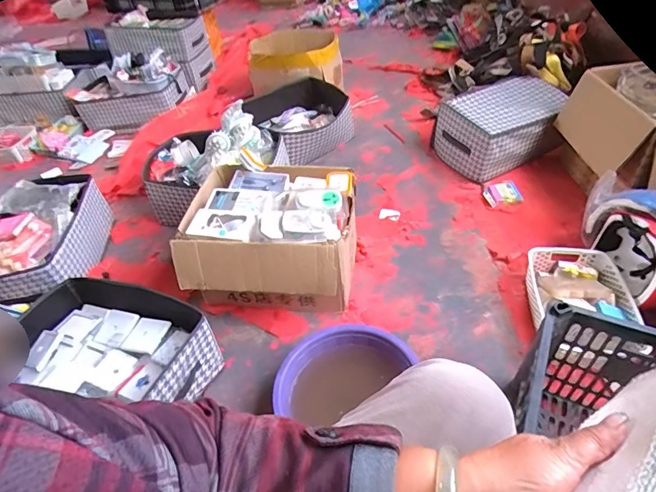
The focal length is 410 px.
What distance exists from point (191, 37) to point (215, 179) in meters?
1.393

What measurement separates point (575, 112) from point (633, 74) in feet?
0.551

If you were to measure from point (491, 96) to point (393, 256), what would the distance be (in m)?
0.727

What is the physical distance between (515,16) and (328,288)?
65.41 inches

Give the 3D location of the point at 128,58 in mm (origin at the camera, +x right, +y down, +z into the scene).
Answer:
(-984, -928, 2030)

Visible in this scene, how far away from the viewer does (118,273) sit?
4.209 ft

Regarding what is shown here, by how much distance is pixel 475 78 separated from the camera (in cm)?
174.0

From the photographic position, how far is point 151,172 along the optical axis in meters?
1.449

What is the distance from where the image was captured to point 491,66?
5.568 feet

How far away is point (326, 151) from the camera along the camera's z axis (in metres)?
1.656

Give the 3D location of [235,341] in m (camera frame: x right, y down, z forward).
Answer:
(-0.236, 0.244, 1.048)

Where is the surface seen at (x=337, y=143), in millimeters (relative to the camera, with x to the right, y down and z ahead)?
(40, -414, 1659)

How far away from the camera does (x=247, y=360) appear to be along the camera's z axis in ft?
3.286

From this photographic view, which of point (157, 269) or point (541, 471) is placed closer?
point (541, 471)

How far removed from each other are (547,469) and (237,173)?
3.029 ft

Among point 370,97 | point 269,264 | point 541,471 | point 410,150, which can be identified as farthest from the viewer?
point 370,97

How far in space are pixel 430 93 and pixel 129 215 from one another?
4.710 feet

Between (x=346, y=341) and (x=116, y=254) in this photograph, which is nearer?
(x=346, y=341)

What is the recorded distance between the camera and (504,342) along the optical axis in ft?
3.144

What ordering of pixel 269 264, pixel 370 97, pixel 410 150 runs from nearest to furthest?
pixel 269 264, pixel 410 150, pixel 370 97

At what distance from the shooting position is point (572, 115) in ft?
4.229

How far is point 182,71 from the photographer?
81.41 inches

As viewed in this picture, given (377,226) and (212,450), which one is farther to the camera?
(377,226)
